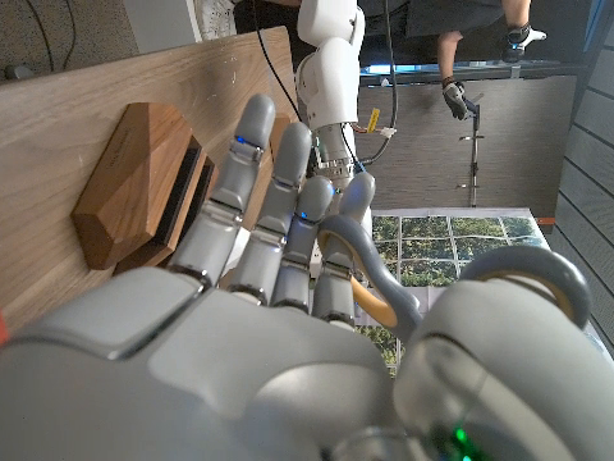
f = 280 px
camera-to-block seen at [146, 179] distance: 26 cm
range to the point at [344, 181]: 43 cm
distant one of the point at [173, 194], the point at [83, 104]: the point at [173, 194]
